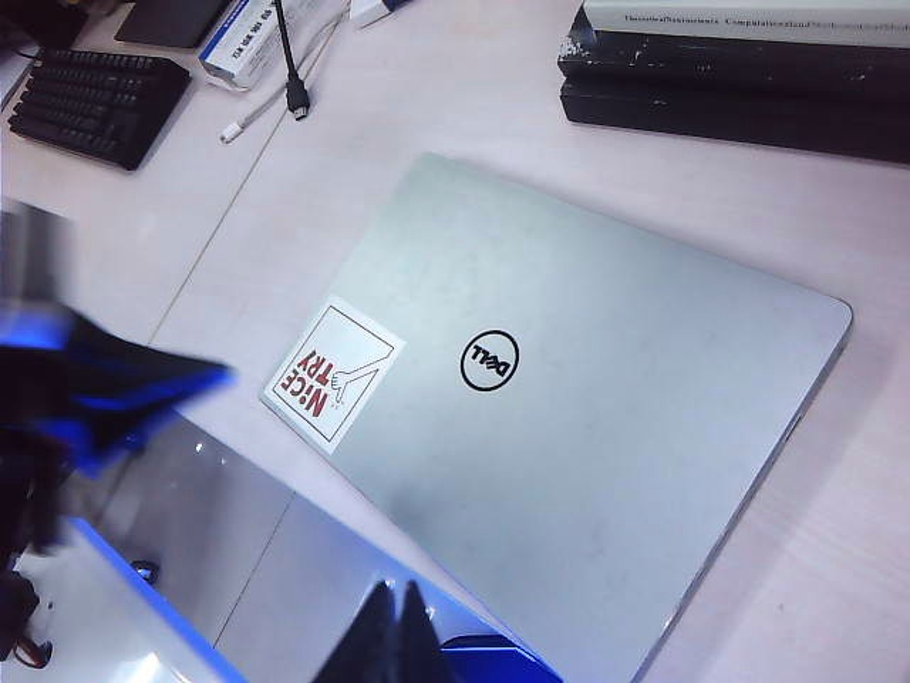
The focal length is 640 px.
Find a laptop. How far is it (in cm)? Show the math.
Position in the image: (563, 392)
Opposite edges: (436, 559), (638, 229)
Span in the image = √((638 − 436)² + (559 − 229)²) = 387 px
True span ≈ 22.8 cm
Depth = focal length × true span / span in the image = 640 × 22.8 / 387 = 37.7 cm
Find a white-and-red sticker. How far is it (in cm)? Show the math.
Position in the image: (343, 356)
Opposite edges: (293, 427), (369, 319)
Span in the image = √((369 − 293)² + (427 − 319)²) = 132 px
True span ≈ 9.5 cm
Depth = focal length × true span / span in the image = 640 × 9.5 / 132 = 46.1 cm
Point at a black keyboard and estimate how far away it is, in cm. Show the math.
Position in the image: (103, 106)
Opposite edges: (82, 153), (113, 54)
Span in the image = √((113 − 82)² + (153 − 54)²) = 104 px
True span ≈ 13.3 cm
Depth = focal length × true span / span in the image = 640 × 13.3 / 104 = 81.8 cm
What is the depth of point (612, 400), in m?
0.358
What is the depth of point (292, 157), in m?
0.616
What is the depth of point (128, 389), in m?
0.321
